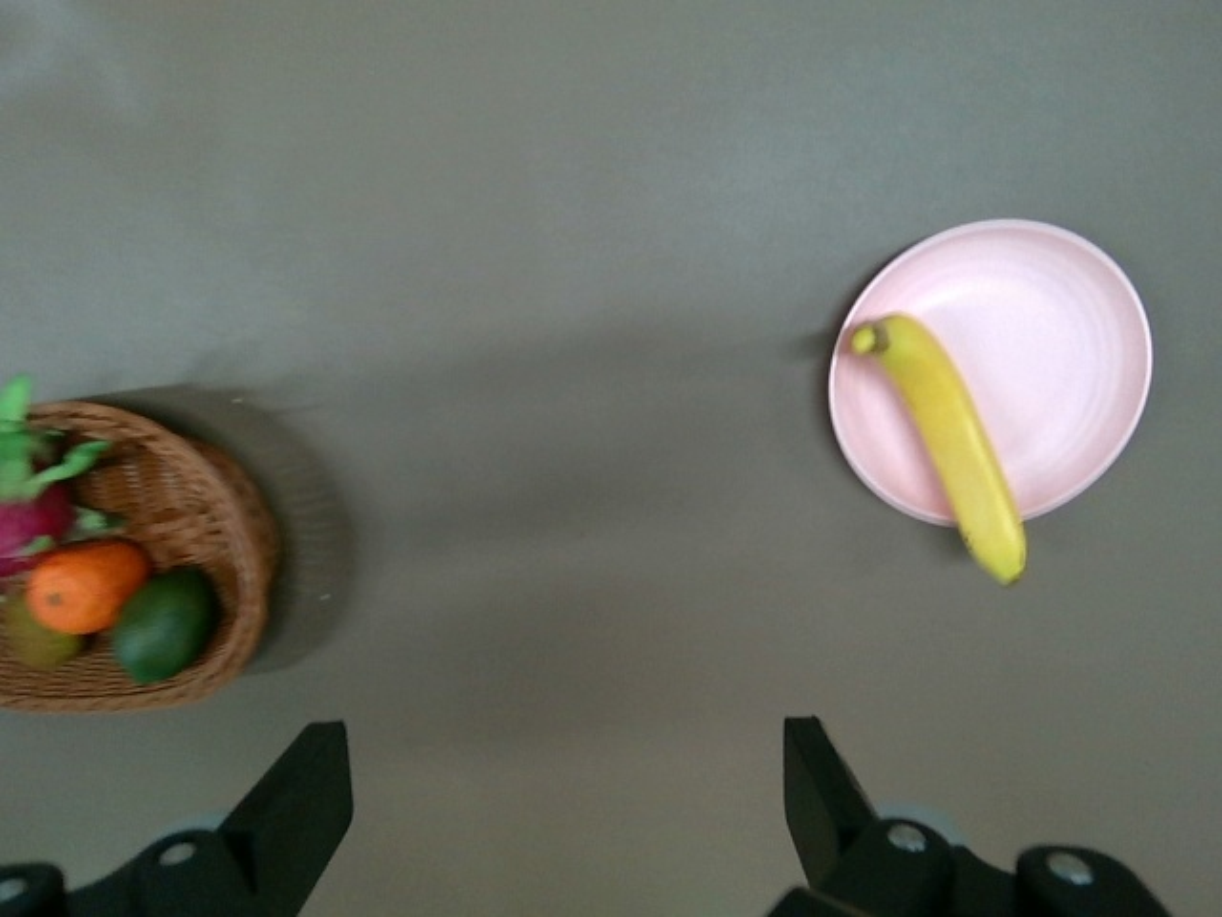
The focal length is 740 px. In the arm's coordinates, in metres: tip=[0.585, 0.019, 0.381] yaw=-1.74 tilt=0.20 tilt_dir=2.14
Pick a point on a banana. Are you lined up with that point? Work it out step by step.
Banana: pixel (949, 444)
Spot straight below the gripper: (675, 412)
Gap right in the picture ~ 0.176 m
Gap up in the picture ~ -0.008 m
Picture right, in the arm's axes = (cos(yaw), sin(yaw)) = (cos(-1.74), sin(-1.74)) = (-0.168, -0.986)
Picture up, in the arm's axes = (-sin(yaw), cos(yaw)) = (0.986, -0.168)
Move = gap right * picture right + gap up * picture up = 0.176 * (-0.168, -0.986) + (-0.008) * (0.986, -0.168) = (-0.037, -0.172) m
Target = tip + move = (0.585, 0.019) + (-0.037, -0.172) = (0.548, -0.153) m
Length of the move = sqrt((-0.037)**2 + (-0.172)**2) = 0.176 m
Lined up (within 0.02 m)? 0.176 >= 0.02, so no
